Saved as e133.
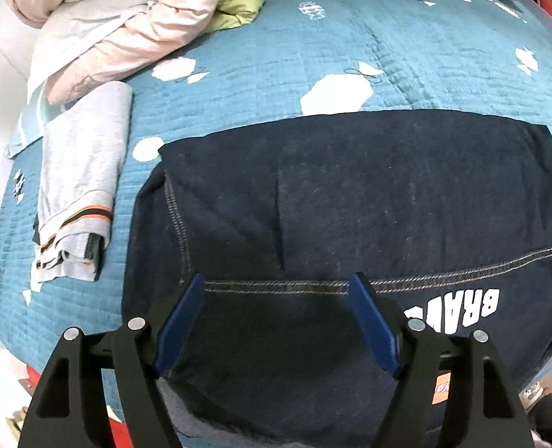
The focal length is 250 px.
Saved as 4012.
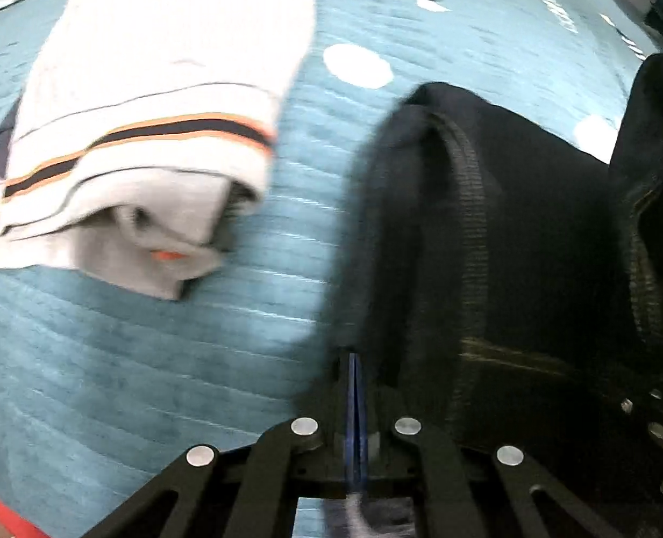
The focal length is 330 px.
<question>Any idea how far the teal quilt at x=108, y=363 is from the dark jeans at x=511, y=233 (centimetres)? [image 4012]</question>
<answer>I get 18.6 centimetres.</answer>
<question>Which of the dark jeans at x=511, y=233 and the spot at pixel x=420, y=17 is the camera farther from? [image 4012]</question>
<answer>The spot at pixel x=420, y=17, I'd say.</answer>
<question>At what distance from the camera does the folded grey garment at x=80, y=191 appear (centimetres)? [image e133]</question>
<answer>It's 21.7 centimetres away.</answer>
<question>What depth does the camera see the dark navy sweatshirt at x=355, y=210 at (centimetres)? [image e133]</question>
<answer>It's 16.9 centimetres away.</answer>
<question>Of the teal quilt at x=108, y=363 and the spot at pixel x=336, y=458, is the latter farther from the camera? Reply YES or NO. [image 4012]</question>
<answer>NO</answer>
